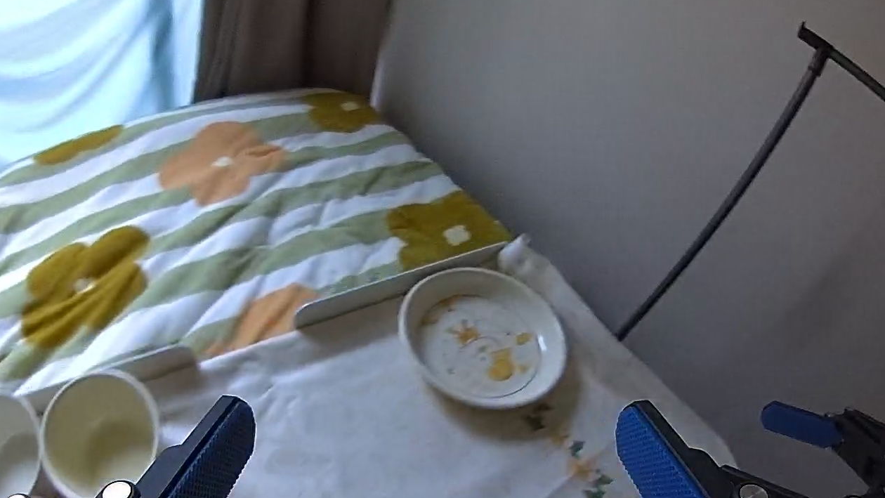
(1) Width across the plain white plate located at (477, 332), please.
Options: 95 millimetres | 183 millimetres
Solution: 183 millimetres
(2) Of the flowered quilt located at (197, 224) and the plain white plate located at (477, 332), which lies nearer to the camera?
Options: the plain white plate | the flowered quilt
Solution: the plain white plate
